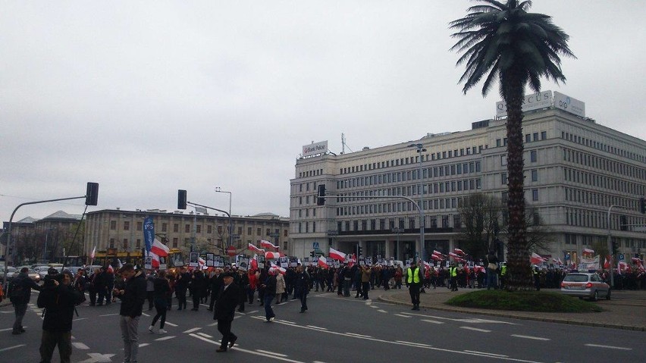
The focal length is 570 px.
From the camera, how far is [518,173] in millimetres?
25531

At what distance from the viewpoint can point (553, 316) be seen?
20859mm

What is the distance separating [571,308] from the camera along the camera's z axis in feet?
73.5

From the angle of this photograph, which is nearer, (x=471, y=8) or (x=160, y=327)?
(x=160, y=327)

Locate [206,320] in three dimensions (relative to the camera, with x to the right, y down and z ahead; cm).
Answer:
(-401, 478, 1953)

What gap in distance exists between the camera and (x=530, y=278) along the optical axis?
80.5ft

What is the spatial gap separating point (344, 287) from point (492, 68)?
15.2 metres

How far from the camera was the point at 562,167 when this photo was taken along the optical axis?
79.9 metres

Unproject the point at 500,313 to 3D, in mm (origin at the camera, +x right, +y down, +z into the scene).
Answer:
(6838, 5074, 21812)

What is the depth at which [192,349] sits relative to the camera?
12.7 m

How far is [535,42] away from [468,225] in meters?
46.6

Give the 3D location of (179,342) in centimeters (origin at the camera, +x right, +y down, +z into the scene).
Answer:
(-350, 393, 1380)

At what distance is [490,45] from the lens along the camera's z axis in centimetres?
2656

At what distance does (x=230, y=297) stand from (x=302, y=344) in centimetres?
214

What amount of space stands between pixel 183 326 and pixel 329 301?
12309 millimetres

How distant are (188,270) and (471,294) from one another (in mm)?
14804

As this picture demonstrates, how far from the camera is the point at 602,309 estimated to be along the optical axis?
23.6m

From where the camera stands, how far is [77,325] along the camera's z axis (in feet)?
57.9

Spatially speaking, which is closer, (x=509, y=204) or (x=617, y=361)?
(x=617, y=361)

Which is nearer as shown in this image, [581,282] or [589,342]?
[589,342]

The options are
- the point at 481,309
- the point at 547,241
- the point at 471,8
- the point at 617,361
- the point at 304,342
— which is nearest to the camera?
the point at 617,361

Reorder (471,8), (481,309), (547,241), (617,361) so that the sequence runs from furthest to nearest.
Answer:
(547,241), (471,8), (481,309), (617,361)

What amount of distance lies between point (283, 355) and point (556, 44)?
2170cm
